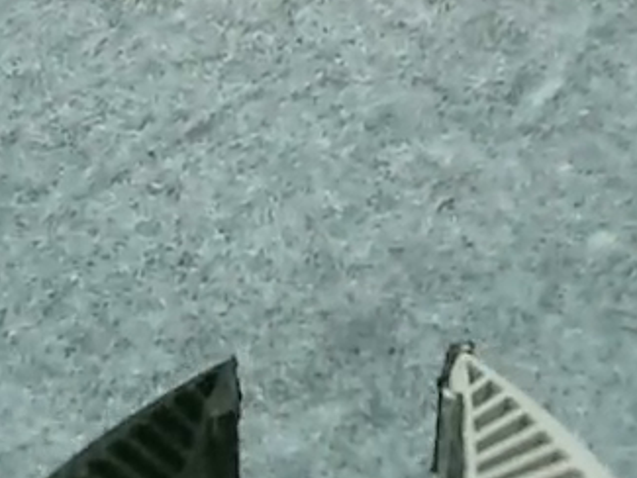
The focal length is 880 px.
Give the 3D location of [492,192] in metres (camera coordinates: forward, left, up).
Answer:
(0.147, -0.029, 0.008)

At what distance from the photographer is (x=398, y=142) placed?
5.92 inches

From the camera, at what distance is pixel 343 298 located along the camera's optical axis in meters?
0.15

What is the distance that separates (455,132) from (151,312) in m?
0.06

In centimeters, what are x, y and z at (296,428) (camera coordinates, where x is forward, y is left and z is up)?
(14.6, 0.4, -3.1)

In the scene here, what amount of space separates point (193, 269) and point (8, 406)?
0.04 meters

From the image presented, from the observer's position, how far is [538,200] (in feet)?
0.48

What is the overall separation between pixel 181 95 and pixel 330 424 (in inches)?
2.48

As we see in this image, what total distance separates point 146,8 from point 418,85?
5.1 centimetres

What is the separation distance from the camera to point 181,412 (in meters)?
0.12

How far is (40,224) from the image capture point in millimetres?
156

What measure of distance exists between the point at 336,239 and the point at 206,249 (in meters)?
0.02

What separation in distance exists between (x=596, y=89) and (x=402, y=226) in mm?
39

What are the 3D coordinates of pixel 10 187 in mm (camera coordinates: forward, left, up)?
(158, 55, 9)

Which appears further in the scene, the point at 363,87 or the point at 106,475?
the point at 363,87

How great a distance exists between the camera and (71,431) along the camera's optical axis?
0.15 meters

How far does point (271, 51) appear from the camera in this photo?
0.15m

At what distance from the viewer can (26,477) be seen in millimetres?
151

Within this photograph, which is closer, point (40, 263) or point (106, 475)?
point (106, 475)

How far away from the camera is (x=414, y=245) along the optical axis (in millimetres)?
148

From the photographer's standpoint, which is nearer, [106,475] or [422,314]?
[106,475]
